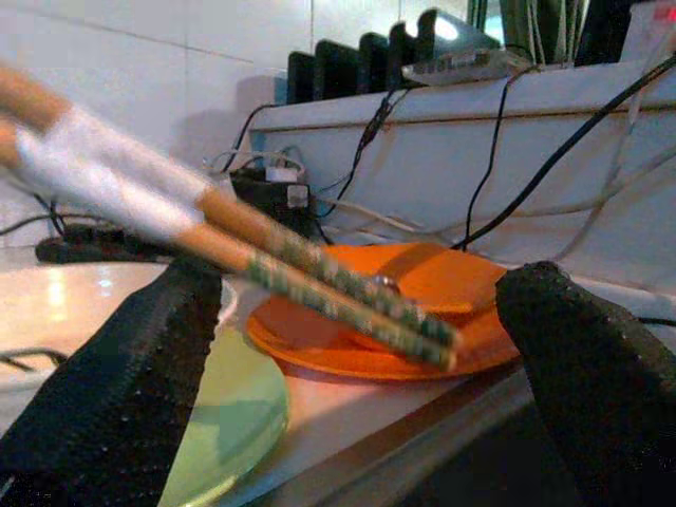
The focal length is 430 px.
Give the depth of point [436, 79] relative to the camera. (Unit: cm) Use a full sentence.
The range from the camera to point [436, 79] is 48.9 cm.
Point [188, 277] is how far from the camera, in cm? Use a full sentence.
Looking through the camera, point [188, 277] is about 8.3 cm away.
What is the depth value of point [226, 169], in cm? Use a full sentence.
The depth of point [226, 169] is 79.2 cm.
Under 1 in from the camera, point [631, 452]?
No
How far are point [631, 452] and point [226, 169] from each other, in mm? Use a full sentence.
Going straight from point [631, 452] to point [226, 169] covers 790 mm.
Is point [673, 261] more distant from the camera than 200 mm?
Yes
